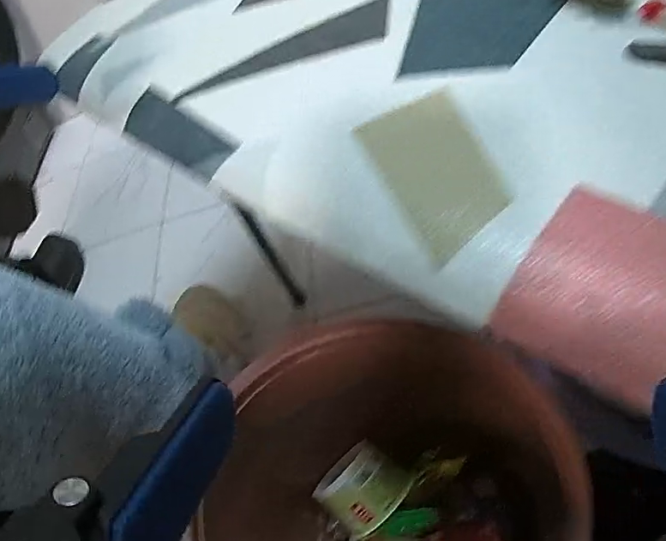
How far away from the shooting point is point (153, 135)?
30.3 cm

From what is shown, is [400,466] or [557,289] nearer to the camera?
[557,289]

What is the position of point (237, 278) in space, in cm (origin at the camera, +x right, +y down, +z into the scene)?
(-16.0, 1.4, 87.7)

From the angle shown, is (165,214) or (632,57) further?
(165,214)

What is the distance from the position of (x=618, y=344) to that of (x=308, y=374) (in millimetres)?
260

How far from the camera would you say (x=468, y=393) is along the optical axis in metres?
0.390

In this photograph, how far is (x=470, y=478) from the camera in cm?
46.1

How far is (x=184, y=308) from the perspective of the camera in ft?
2.497

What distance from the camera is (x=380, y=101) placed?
0.818 ft

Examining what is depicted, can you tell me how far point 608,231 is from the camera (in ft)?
0.562

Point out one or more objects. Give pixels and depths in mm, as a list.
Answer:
- round brown plastic bin (394, 510): 421 mm

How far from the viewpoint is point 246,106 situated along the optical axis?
0.280 metres

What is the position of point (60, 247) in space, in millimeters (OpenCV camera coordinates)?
(-567, -37, 984)

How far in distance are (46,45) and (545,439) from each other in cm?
150.7

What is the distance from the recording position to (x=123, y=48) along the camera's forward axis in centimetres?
38.9

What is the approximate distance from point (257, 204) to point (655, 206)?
0.172 meters

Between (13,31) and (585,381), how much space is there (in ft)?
4.703

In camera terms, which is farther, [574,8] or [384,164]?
[574,8]
